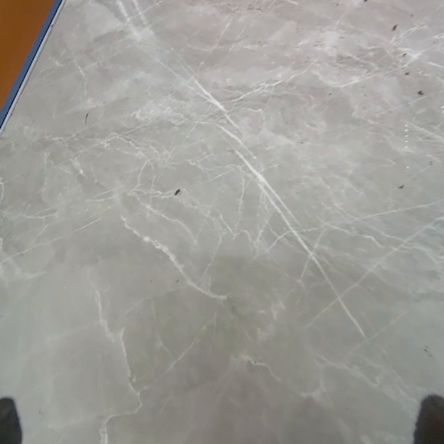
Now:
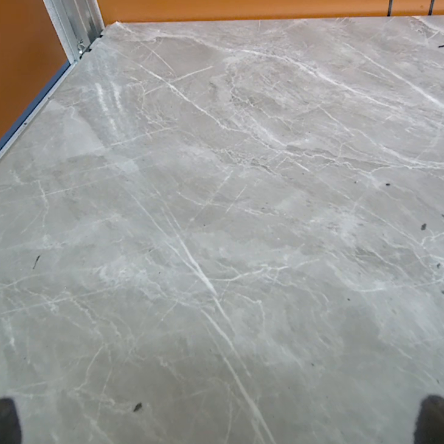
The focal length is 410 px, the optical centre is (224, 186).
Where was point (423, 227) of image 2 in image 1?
[394, 28]
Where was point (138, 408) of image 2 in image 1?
[178, 192]
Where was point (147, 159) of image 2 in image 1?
[159, 25]
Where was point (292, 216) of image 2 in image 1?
[283, 43]
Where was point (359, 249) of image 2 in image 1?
[339, 56]
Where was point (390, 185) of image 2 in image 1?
[368, 0]
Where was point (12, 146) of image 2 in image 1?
[46, 39]
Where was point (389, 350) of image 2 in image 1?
[360, 121]
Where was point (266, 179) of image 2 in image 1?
[261, 19]
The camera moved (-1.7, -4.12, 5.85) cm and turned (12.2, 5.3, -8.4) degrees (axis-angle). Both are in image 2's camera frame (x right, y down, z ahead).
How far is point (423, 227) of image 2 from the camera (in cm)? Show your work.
In image 1: (394, 28)
Lens distortion: small, but non-square pixels can throw off triangulation
Depth by eye ≈ 22.0 cm
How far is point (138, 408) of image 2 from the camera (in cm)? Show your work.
In image 1: (178, 192)
Lens distortion: small, but non-square pixels can throw off triangulation
Depth by eye ≈ 17.9 cm
